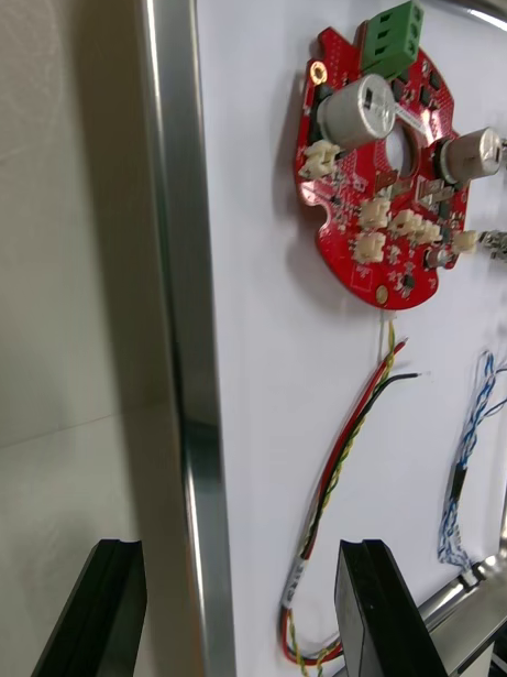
From the lens, the surface at 32,665 is about 127 mm away.
Depth-wise, of the surface at 53,31 and the surface at 326,303, the nearer is the surface at 53,31.
The camera is separated from the surface at 481,77 by 197 mm.
From the lens, the surface at 337,438 is about 181 mm away.
